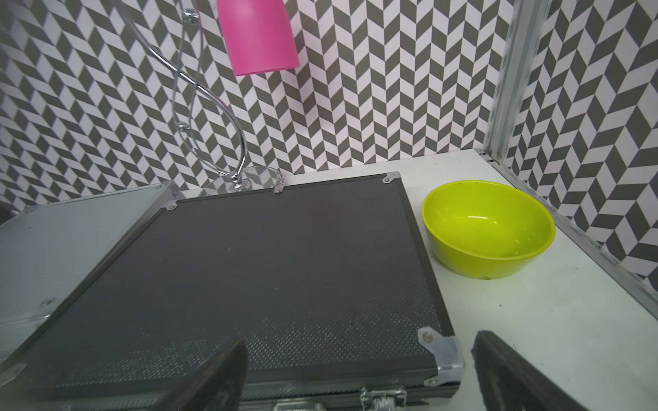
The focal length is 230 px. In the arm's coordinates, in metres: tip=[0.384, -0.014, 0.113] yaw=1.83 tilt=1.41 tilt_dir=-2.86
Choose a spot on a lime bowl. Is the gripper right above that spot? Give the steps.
Lime bowl: pixel (490, 226)
Spot straight below the gripper: (354, 398)
Error right in the picture ≈ 0.184 m
Error up in the picture ≈ 0.188 m
Picture right, in the arm's axes = (cos(yaw), sin(yaw)) = (cos(1.83), sin(1.83)) = (-0.256, 0.967)
Picture up, in the arm's axes = (-sin(yaw), cos(yaw)) = (-0.967, -0.256)
Move = error right * picture right + error up * picture up = 0.184 * (-0.256, 0.967) + 0.188 * (-0.967, -0.256) = (-0.229, 0.130) m
New position = tip + move = (0.384, -0.014) + (-0.229, 0.130) = (0.155, 0.116) m
Distance to move = sqrt((-0.229)^2 + 0.130^2) = 0.263 m
Lined up (within 0.02 m)? 0.263 >= 0.02, so no
